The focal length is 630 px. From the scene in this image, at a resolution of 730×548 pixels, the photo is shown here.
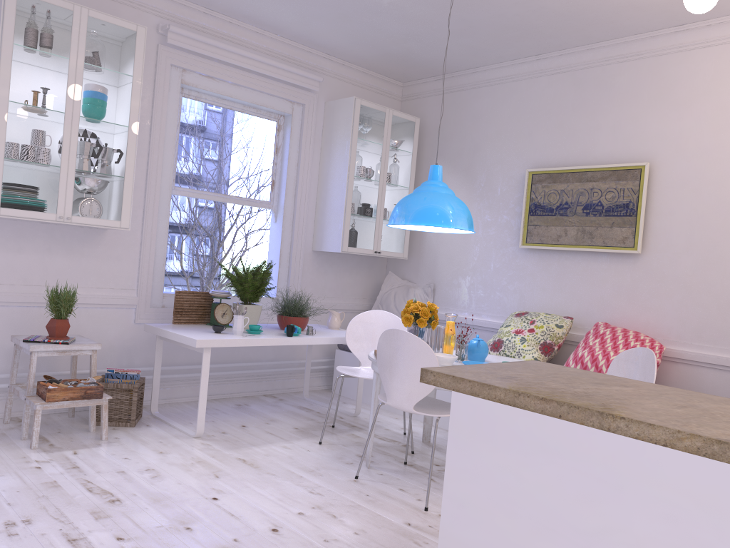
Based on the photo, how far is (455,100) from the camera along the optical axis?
18.7 ft

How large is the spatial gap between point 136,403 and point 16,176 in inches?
60.1

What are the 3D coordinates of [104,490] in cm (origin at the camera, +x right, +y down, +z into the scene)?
(-121, 100, 293)

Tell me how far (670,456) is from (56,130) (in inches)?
143

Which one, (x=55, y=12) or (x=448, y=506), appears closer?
(x=448, y=506)

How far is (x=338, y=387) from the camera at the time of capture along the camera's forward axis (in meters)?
5.53

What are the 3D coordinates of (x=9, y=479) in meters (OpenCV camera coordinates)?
(-1.67, 0.96, 2.97)

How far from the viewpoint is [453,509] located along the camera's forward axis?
187 cm

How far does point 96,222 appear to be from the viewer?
392 centimetres

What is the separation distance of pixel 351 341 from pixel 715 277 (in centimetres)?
241

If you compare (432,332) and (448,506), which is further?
(432,332)

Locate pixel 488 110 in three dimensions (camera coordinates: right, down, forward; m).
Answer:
(1.06, -1.41, 5.44)

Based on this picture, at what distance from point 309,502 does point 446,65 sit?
3.92 meters

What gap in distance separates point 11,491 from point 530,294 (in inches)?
147

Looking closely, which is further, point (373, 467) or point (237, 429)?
point (237, 429)

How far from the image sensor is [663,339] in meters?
4.27

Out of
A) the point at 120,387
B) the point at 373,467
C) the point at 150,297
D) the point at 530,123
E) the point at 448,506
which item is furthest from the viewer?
the point at 530,123

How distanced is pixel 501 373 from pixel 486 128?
381 centimetres

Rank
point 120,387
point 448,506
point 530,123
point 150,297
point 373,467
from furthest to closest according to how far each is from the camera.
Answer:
point 530,123 → point 150,297 → point 120,387 → point 373,467 → point 448,506

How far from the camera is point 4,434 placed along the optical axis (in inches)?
142

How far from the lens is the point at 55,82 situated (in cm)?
370

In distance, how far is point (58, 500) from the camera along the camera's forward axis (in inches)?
109

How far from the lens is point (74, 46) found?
3.76 metres
